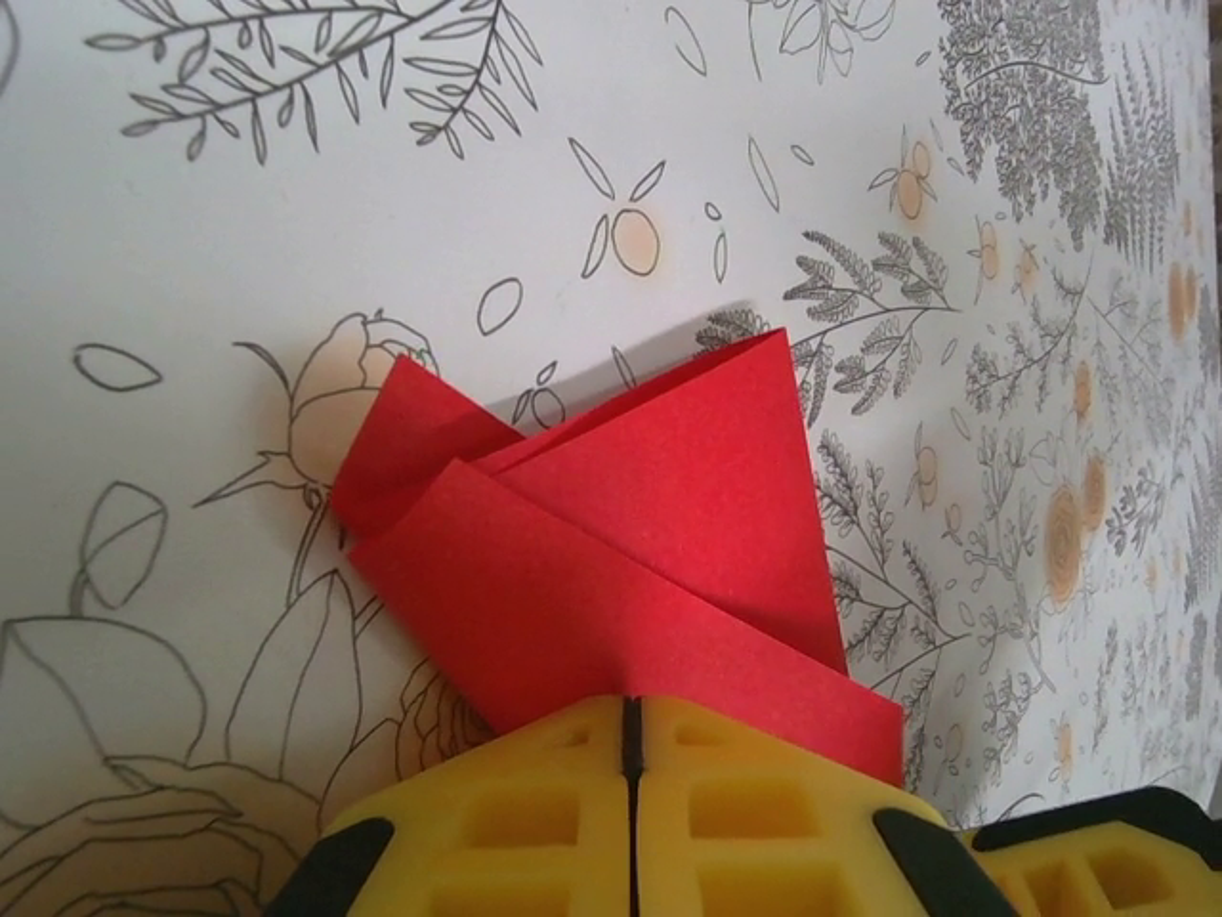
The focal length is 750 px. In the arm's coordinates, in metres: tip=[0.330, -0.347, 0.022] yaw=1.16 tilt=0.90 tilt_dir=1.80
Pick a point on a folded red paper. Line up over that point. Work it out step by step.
Folded red paper: pixel (650, 516)
Going straight down, the gripper lands at: (596, 720)
Error right in the image ≈ 0.004 m
Error up in the image ≈ 0.027 m
Image right, in the arm's axes = (cos(yaw), sin(yaw)) = (cos(1.16), sin(1.16)) = (0.399, 0.917)
Image up, in the arm's axes = (-sin(yaw), cos(yaw)) = (-0.917, 0.399)
Move = error right × image right + error up × image up = 0.004 × (0.399, 0.917) + 0.027 × (-0.917, 0.399) = (-0.023, 0.014) m
Goal = tip + move = (0.330, -0.347) + (-0.023, 0.014) = (0.307, -0.333) m
Length of the move = √((-0.023)² + 0.014²) = 0.027 m
Lined up before moving (within 0.02 m)? 0.027 ≥ 0.02, so no
